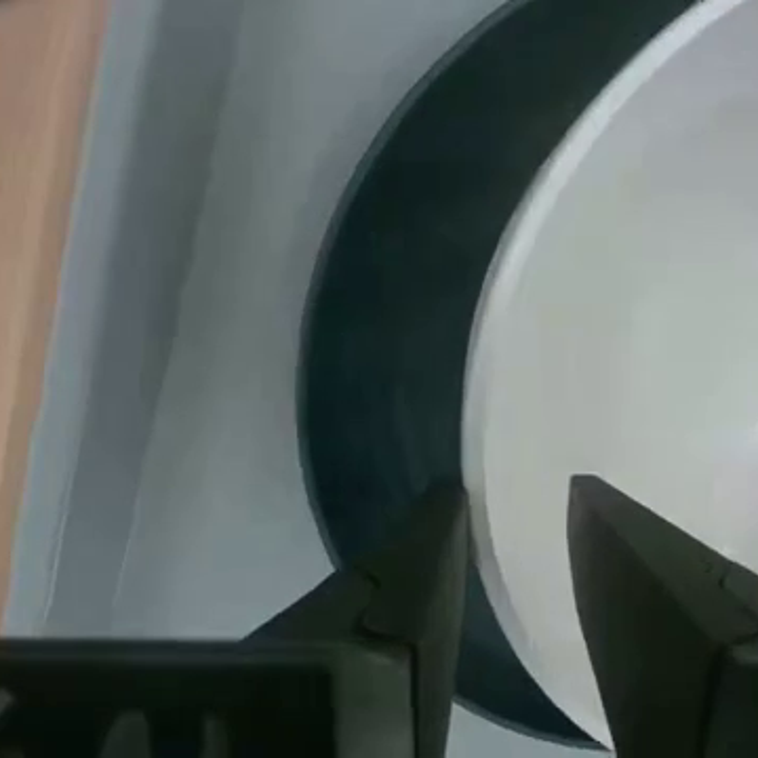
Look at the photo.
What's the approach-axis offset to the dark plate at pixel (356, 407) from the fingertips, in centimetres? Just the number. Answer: 5.1
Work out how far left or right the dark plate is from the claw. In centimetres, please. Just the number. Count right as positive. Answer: -3.3
